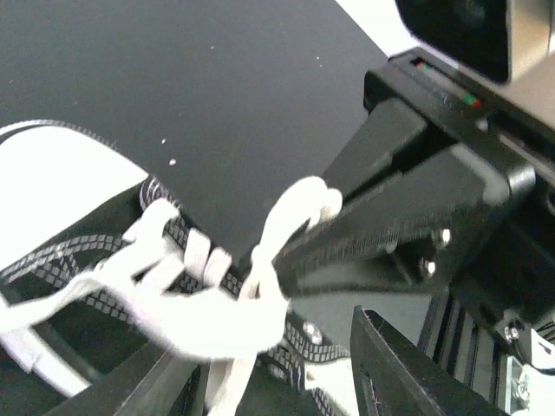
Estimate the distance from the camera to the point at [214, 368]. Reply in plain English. The camera is separated from the point at [214, 368] by 13.1 cm.
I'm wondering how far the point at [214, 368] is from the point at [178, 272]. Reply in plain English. distance from the point at [178, 272] to the point at [214, 368] is roughly 4.0 cm
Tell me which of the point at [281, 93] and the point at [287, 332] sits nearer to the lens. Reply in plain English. In this photo, of the point at [281, 93] and the point at [287, 332], the one closer to the camera is the point at [287, 332].
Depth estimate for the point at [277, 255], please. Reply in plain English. The estimated depth of the point at [277, 255] from the camera is 11.1 cm.
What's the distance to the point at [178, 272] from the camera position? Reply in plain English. From the lens, the point at [178, 272] is about 14.0 cm away.
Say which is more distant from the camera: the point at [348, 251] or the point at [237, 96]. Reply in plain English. Checking the point at [348, 251] against the point at [237, 96], the farther from the camera turns out to be the point at [237, 96].
